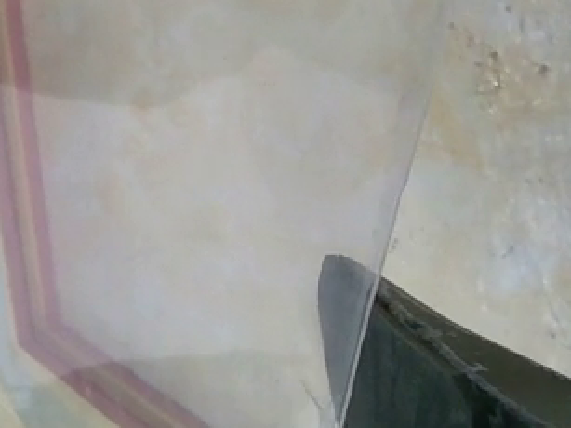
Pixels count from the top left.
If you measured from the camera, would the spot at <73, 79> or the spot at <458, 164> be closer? The spot at <458, 164>
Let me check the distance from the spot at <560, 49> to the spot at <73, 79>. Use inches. 7.8 inches
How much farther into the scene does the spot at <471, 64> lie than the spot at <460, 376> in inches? 3.1 inches
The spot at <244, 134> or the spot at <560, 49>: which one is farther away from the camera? The spot at <244, 134>
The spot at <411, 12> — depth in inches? 7.2 inches
